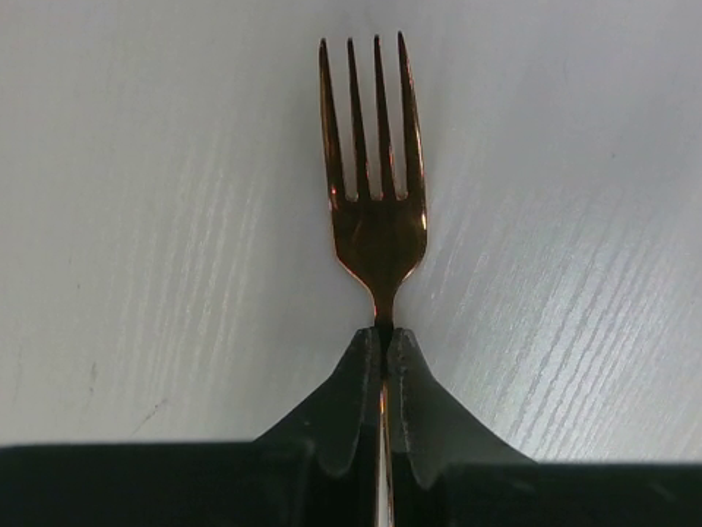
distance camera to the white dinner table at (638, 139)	0.13 m
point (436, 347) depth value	0.15 m
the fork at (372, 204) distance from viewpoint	0.13 m
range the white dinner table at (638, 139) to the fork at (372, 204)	0.06 m
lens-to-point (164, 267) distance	0.15 m
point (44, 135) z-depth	0.14 m
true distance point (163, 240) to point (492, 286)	0.08 m
